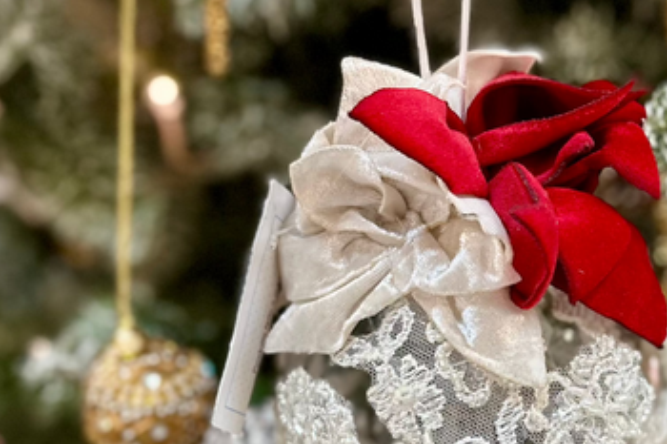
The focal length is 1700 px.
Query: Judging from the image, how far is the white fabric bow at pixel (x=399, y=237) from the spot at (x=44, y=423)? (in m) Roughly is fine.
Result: 0.22 m.
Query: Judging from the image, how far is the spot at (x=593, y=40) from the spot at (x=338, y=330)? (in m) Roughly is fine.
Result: 0.17 m.
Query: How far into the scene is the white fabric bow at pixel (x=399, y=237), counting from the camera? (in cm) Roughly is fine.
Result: 35 cm.
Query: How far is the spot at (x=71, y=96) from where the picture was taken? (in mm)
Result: 488 mm.
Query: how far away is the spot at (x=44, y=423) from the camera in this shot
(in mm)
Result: 522 mm.
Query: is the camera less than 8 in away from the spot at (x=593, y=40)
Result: No.
